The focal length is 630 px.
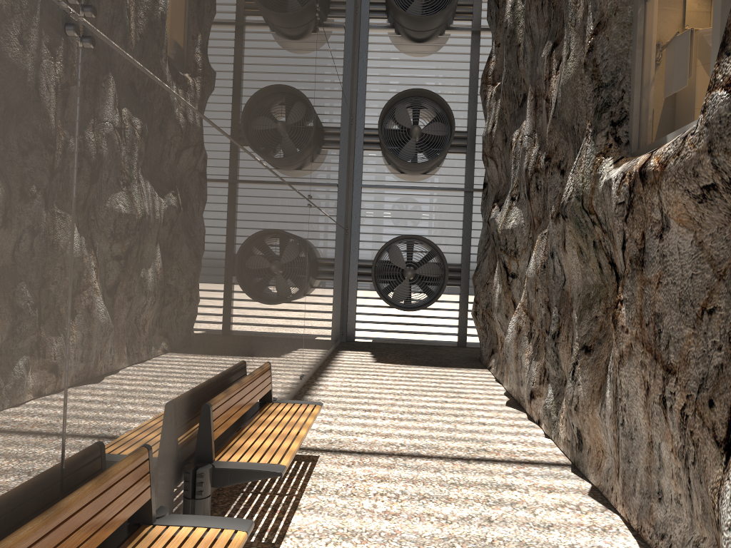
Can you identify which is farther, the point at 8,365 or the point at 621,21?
the point at 621,21

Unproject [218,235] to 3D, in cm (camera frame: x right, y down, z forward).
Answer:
(-100, -26, 430)

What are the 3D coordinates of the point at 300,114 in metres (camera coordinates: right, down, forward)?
(-0.76, -1.87, 7.41)

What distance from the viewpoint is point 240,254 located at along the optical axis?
194 inches

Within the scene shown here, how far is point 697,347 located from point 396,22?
39.7 ft

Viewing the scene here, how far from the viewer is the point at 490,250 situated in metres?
11.5

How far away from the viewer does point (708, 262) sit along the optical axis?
344 cm

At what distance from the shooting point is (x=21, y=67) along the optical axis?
6.64 feet

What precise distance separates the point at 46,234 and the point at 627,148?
4208mm

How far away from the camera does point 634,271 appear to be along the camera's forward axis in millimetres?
4072

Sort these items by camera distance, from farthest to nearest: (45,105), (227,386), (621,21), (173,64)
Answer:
(621,21) > (227,386) > (173,64) > (45,105)

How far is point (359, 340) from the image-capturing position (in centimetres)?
1472

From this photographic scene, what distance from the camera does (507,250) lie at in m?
8.79

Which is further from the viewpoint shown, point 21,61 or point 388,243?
point 388,243

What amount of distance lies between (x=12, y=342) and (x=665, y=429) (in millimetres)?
3415

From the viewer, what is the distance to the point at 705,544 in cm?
343

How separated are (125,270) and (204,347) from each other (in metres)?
1.32

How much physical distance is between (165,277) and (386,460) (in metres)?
2.95

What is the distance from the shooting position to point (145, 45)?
2970 mm

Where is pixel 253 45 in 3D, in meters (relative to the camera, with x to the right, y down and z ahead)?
(-0.89, -1.81, 5.00)

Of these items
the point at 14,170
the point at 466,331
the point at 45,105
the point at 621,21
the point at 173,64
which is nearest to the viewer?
the point at 14,170

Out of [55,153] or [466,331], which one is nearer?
[55,153]

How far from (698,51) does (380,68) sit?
1084 centimetres
